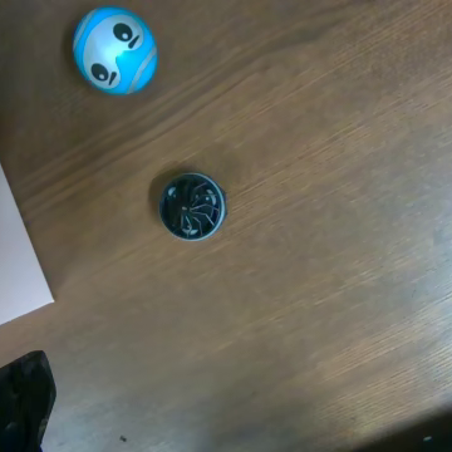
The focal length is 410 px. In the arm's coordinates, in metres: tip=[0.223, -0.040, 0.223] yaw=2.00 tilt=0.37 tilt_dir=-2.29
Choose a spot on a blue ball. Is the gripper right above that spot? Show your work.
Blue ball: at (114, 42)
Going straight down, the gripper lands at: (297, 242)
Offset right in the image ~ -0.122 m
Offset up in the image ~ 0.143 m
Image right, in the arm's axes = (cos(yaw), sin(yaw)) = (cos(2.00), sin(2.00)) = (-0.416, 0.909)
Image up, in the arm's axes = (-sin(yaw), cos(yaw)) = (-0.909, -0.416)
Move = offset right * image right + offset up * image up = -0.122 * (-0.416, 0.909) + 0.143 * (-0.909, -0.416) = (-0.079, -0.170) m
New position = tip + move = (0.223, -0.040) + (-0.079, -0.170) = (0.144, -0.210) m
Distance to move = sqrt((-0.079)**2 + (-0.170)**2) = 0.187 m
Lined up (within 0.02 m)? 0.187 >= 0.02, so no
